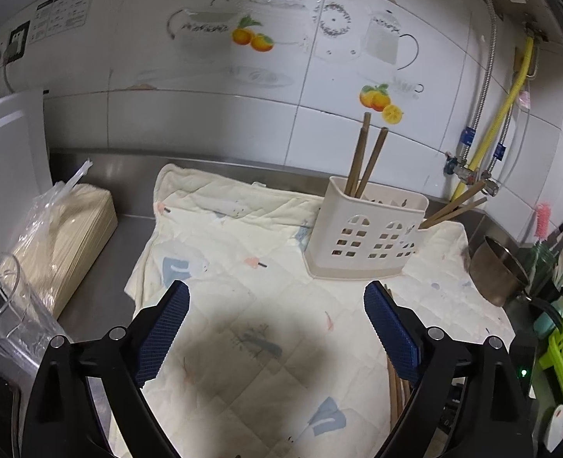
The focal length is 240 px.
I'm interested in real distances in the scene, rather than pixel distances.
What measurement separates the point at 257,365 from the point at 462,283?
1.549 feet

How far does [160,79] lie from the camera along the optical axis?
0.285 meters

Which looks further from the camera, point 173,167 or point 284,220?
point 284,220

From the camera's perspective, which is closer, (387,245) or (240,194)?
(387,245)

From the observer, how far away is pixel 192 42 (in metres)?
0.260

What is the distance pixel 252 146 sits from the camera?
38.1 centimetres

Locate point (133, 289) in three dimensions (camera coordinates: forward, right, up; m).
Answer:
(0.246, -0.180, -0.076)

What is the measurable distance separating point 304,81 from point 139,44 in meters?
0.279

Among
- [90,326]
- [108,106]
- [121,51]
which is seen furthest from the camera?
[108,106]

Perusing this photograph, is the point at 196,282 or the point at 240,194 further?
the point at 240,194

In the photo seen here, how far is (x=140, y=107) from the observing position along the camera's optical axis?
1.003 ft

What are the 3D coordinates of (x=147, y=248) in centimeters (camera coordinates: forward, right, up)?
(29.6, -18.7, -2.9)

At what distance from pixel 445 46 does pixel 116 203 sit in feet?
2.341

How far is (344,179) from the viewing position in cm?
33.1

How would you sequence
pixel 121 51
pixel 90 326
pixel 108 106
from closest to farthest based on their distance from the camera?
pixel 90 326 → pixel 121 51 → pixel 108 106

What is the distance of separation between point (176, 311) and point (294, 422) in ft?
0.613

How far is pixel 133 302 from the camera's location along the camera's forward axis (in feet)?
0.831

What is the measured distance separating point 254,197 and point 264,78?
0.624 ft

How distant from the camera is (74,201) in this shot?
0.264 meters

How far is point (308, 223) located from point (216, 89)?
27.4cm

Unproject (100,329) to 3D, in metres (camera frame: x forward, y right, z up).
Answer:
(0.206, -0.213, -0.123)

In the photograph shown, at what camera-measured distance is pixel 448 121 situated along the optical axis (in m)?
0.383

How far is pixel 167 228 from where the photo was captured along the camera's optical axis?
34.9cm
